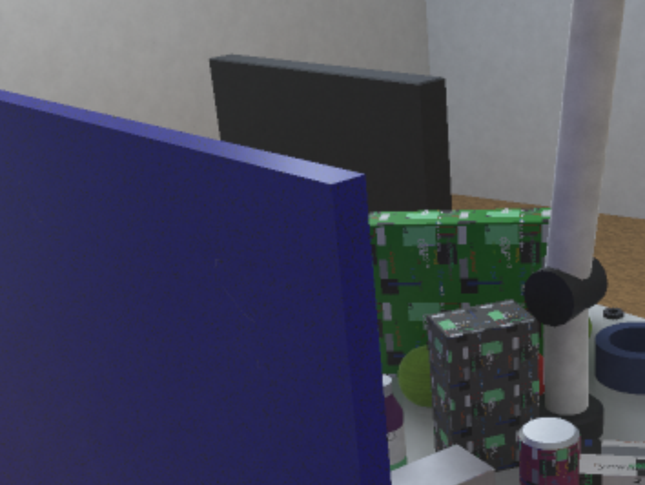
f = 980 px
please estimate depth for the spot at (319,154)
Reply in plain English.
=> From where the picture was taken, the spot at (319,154) is about 2.35 m away.
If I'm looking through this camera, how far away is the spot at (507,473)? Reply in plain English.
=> The distance from the camera to the spot at (507,473) is 1.02 m.
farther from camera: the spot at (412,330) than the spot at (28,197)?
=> Yes.
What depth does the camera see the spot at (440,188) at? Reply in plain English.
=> Along the camera's viewing axis, the spot at (440,188) is 2.10 m out.
